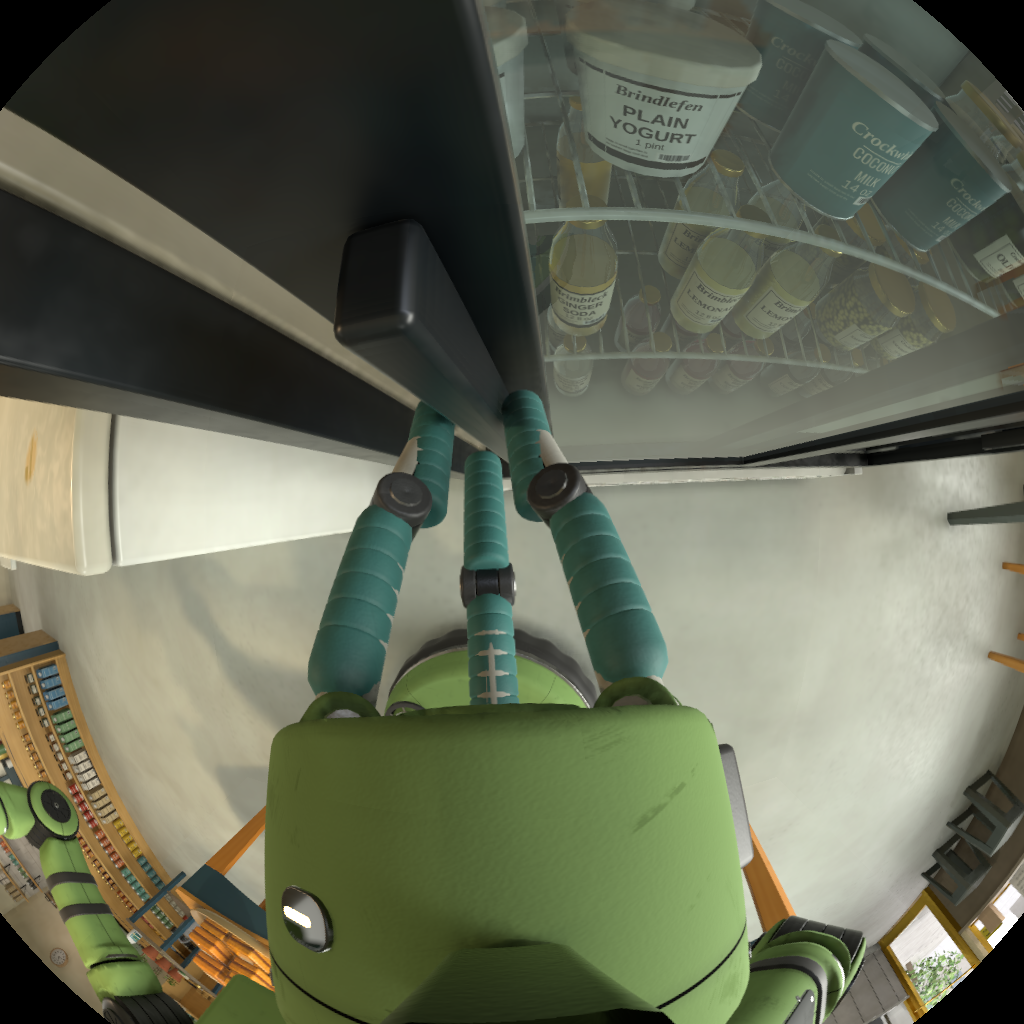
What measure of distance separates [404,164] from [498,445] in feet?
0.419

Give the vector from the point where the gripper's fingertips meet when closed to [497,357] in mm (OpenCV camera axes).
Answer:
(6, -28, -10)

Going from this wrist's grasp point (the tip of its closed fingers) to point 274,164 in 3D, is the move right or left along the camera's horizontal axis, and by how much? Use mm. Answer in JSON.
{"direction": "left", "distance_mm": 21}

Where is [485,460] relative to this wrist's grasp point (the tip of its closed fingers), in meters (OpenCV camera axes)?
(0.001, 0.003, 0.011)

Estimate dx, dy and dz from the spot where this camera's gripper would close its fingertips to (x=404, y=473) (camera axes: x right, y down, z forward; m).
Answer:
(-0.015, 0.012, -0.036)

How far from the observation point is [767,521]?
91.8 centimetres

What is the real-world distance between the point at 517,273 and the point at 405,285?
3.2 centimetres

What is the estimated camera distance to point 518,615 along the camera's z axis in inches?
39.74

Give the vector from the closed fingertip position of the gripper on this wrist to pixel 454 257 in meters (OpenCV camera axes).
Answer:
(0.000, -0.026, -0.066)

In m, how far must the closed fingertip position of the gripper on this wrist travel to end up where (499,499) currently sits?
0.018

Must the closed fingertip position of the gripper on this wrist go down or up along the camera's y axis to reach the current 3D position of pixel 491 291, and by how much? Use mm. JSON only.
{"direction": "up", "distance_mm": 27}

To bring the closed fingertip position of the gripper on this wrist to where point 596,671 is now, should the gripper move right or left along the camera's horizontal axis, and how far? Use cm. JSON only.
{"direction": "right", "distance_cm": 2.5}

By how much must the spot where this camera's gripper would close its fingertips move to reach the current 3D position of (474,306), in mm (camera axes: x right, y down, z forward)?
(2, -27, -45)

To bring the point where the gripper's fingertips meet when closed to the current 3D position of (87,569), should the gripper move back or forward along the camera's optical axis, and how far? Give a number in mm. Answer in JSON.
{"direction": "forward", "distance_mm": 81}

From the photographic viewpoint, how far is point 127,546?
261mm

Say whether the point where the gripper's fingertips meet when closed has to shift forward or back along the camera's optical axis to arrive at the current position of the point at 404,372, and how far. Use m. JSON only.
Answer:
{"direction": "back", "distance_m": 0.063}

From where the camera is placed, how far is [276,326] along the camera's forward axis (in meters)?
0.155

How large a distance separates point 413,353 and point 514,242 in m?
0.028

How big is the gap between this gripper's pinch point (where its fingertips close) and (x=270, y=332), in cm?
12.9

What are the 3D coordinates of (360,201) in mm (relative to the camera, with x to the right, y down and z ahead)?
(-23, -46, 42)
